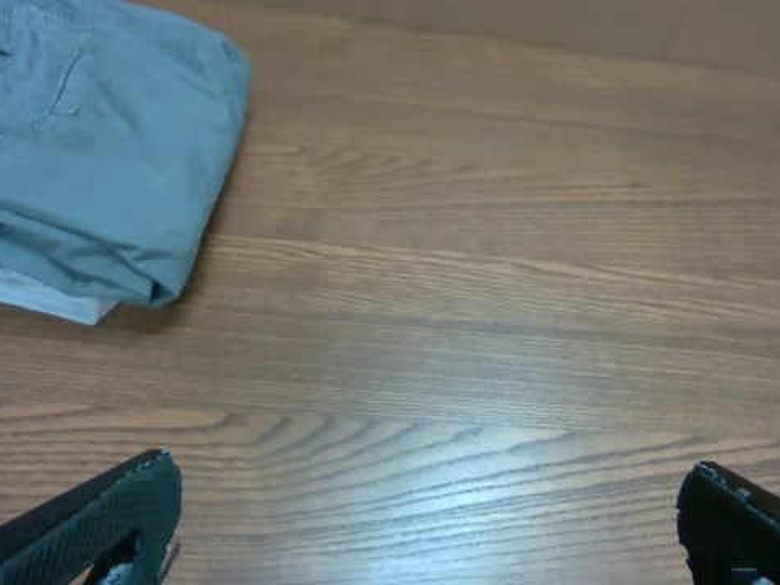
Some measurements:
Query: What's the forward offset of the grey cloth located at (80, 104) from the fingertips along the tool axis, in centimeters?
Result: Looks like 33.6 centimeters.
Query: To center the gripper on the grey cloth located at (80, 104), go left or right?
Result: That's left.
